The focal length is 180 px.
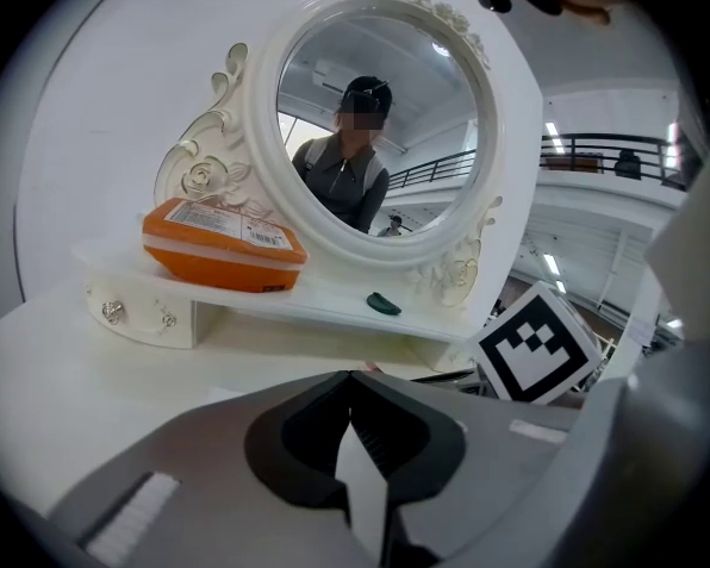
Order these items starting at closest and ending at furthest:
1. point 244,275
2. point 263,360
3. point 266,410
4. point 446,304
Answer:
point 266,410
point 244,275
point 263,360
point 446,304

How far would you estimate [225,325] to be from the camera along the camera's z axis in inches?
8.64

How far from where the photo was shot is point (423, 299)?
1.264 feet

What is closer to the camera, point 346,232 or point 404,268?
point 346,232

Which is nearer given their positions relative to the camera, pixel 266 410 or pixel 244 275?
pixel 266 410

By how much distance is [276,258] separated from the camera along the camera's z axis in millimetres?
165

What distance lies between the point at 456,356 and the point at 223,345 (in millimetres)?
390

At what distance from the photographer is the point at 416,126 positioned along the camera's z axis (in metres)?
3.764

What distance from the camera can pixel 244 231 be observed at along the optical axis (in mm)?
161

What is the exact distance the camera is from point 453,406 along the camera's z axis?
2.37 inches

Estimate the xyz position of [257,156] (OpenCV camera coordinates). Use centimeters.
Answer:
(-12.7, -17.0, 19.2)

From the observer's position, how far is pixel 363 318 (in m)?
0.214

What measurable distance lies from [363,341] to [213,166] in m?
0.371

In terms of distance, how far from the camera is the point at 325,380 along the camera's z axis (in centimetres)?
9.1

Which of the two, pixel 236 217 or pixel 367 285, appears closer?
pixel 236 217

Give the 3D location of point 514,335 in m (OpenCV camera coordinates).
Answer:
(0.100, 0.032, 0.090)

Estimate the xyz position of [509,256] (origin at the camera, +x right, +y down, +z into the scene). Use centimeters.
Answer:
(54.6, -10.0, 52.4)

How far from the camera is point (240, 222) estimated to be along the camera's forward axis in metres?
0.170

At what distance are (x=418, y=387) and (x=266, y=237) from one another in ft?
0.629

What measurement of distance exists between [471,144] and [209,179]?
4.682m

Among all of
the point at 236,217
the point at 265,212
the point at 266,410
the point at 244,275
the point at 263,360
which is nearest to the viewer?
the point at 266,410

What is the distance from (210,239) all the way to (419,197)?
4.442 m

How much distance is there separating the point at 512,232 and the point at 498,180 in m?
0.249
